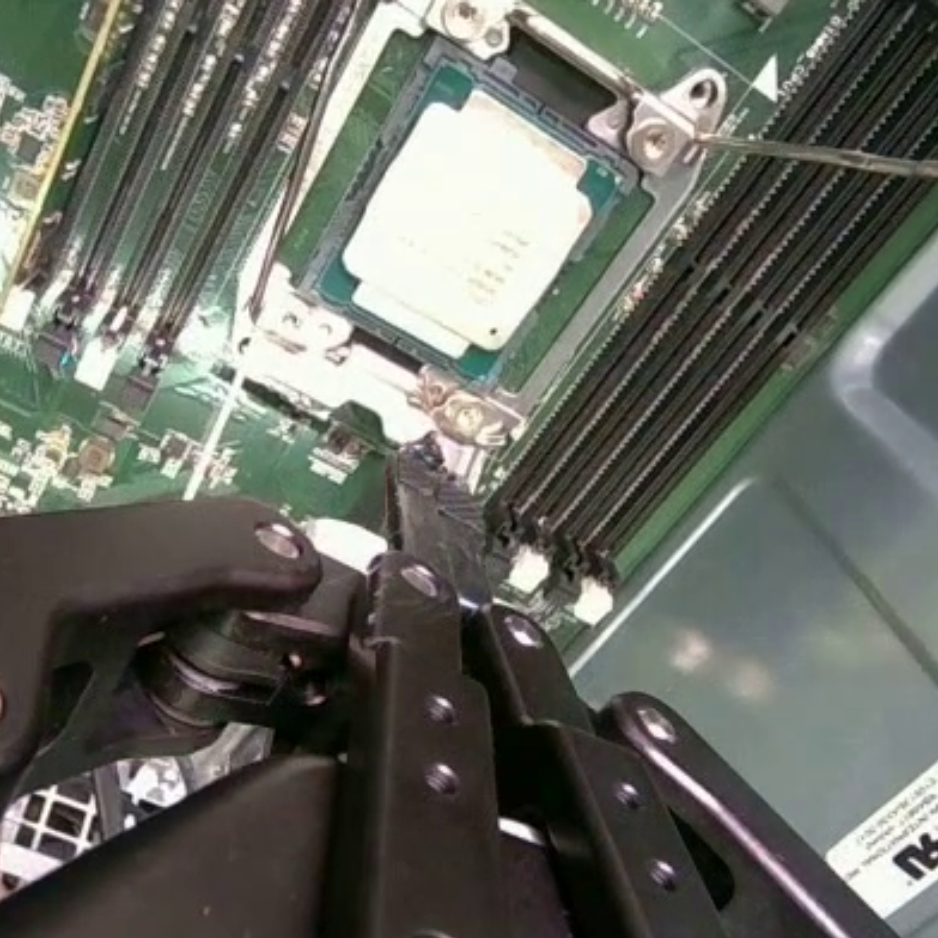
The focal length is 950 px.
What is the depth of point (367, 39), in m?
0.186
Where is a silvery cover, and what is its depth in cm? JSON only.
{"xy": [656, 113], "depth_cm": 19.0}
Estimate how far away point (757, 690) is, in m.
0.202
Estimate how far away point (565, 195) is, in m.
0.196
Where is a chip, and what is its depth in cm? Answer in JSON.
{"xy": [479, 214], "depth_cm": 19.8}
